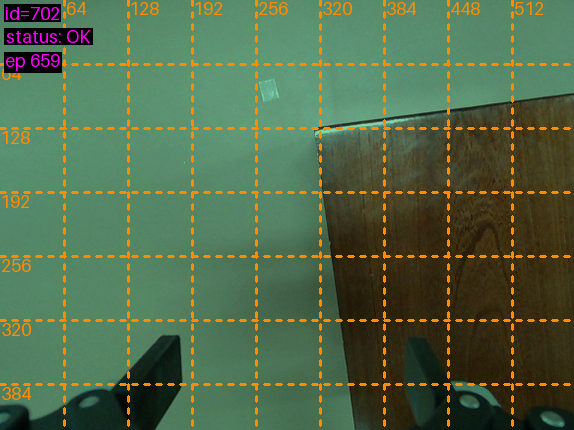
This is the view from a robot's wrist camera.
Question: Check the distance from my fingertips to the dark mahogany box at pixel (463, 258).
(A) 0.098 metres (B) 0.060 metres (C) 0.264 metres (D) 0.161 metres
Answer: (C)

